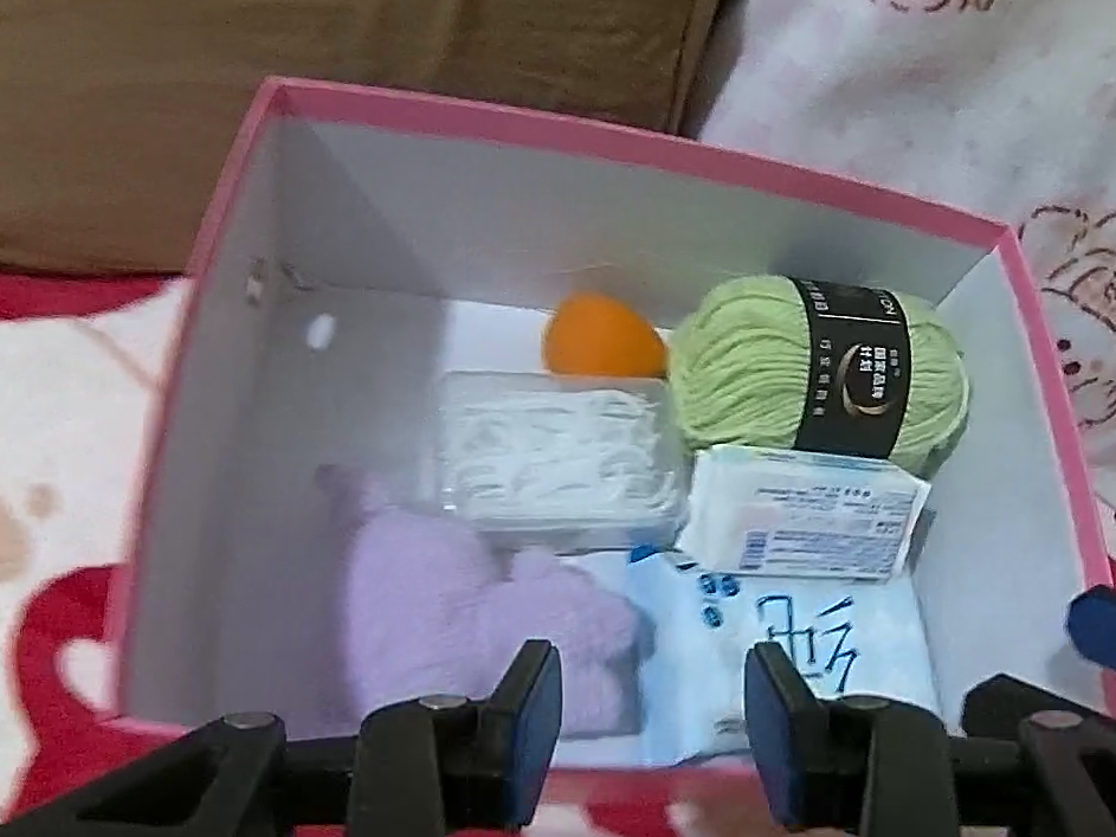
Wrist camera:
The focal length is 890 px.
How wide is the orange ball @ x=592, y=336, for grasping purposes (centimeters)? 3.0 centimeters.
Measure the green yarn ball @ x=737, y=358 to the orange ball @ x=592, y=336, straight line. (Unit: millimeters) 55 millimeters.
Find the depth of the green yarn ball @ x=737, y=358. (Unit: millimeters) 307 millimeters.
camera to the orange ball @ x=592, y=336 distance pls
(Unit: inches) 12.7 inches.
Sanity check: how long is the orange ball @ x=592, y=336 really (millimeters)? 43 millimeters.
